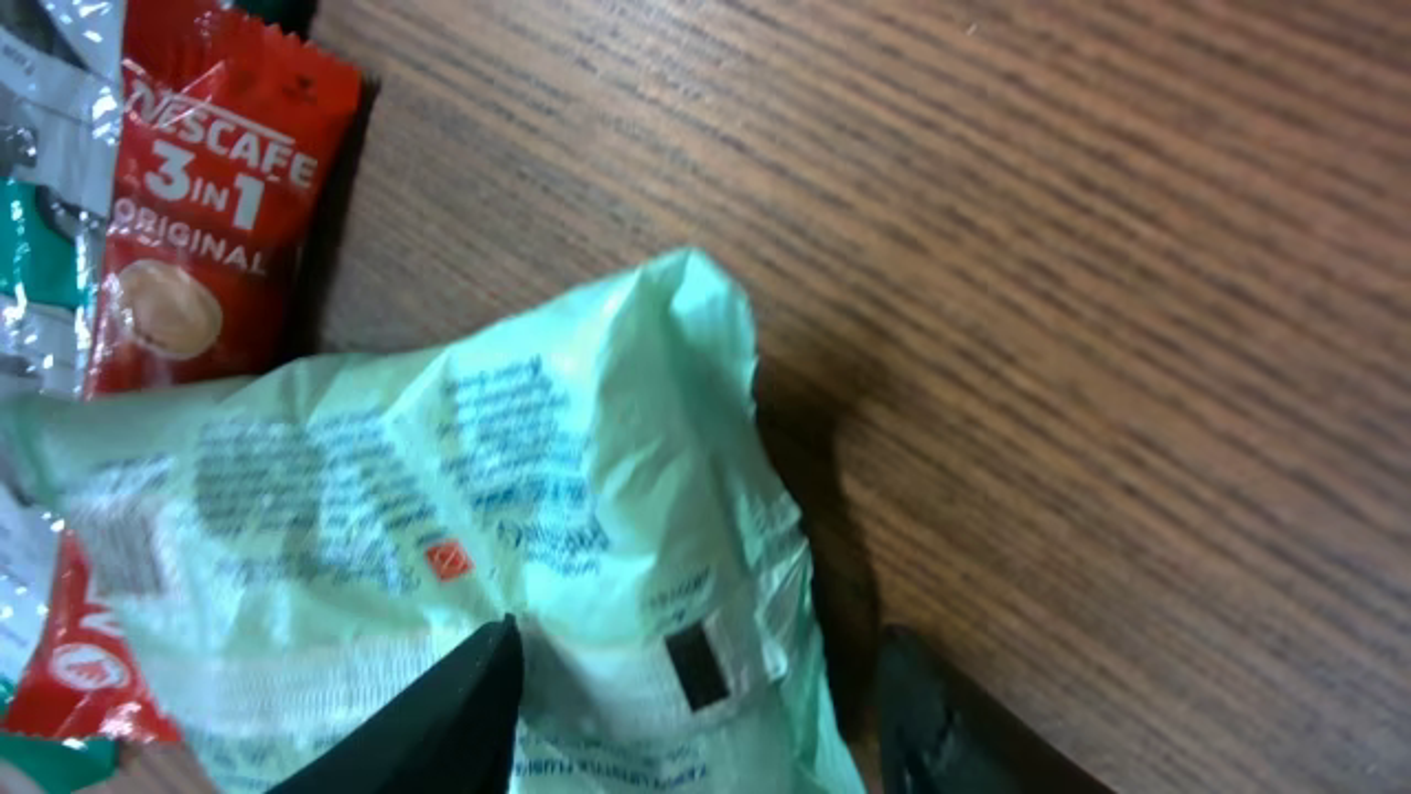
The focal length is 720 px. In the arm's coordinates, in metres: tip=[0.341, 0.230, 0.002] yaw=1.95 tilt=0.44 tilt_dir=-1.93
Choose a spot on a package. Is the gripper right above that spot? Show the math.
Package: pixel (345, 506)
Going straight down, the gripper lands at: (697, 657)
Gap right in the picture ≈ -0.047 m
Gap up in the picture ≈ 0.019 m
Picture right, in the arm's axes = (cos(yaw), sin(yaw)) = (cos(1.95), sin(1.95)) = (-0.370, 0.929)
Picture up, in the arm's axes = (-sin(yaw), cos(yaw)) = (-0.929, -0.370)
Move = gap right × picture right + gap up × picture up = -0.047 × (-0.370, 0.929) + 0.019 × (-0.929, -0.370) = (0.000, -0.051) m
Goal = tip + move = (0.341, 0.230) + (0.000, -0.051) = (0.341, 0.179) m
Length of the move = √(0.000² + (-0.051)²) = 0.051 m
Lined up (within 0.02 m)? 0.051 ≥ 0.02, so no
